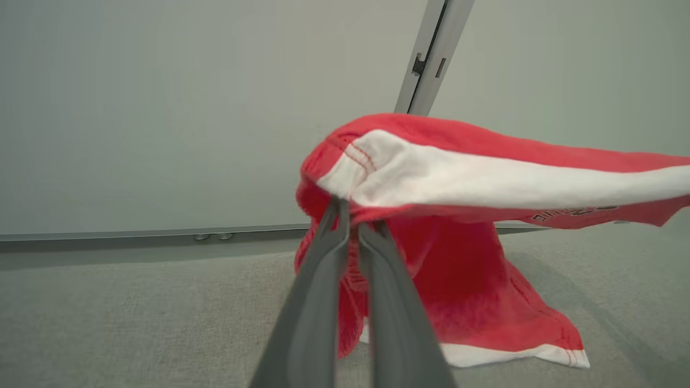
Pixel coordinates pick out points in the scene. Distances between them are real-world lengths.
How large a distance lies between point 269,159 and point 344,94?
186 mm

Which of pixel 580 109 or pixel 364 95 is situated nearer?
pixel 364 95

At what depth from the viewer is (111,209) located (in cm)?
50.8

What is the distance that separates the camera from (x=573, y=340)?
23.5 cm

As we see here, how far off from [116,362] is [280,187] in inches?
16.03

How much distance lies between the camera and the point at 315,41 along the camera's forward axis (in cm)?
39.3

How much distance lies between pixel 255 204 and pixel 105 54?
344mm

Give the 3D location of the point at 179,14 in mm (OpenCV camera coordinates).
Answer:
(-221, -229, 340)

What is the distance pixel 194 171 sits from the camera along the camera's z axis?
0.492 meters

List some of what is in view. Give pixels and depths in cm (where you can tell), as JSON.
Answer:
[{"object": "garment", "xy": [463, 280]}, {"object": "grey fabric-covered counter", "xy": [135, 312], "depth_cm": 18.9}]

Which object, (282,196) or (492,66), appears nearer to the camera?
(492,66)

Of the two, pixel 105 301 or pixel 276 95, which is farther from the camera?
pixel 276 95

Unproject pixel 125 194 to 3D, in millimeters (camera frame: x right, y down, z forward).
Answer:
(-421, 17, 494)

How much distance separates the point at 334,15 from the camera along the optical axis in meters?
0.377

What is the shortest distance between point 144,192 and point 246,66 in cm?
32.4

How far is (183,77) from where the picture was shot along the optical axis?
1.277ft

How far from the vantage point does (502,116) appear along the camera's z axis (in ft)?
1.745

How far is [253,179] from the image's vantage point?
20.76 inches
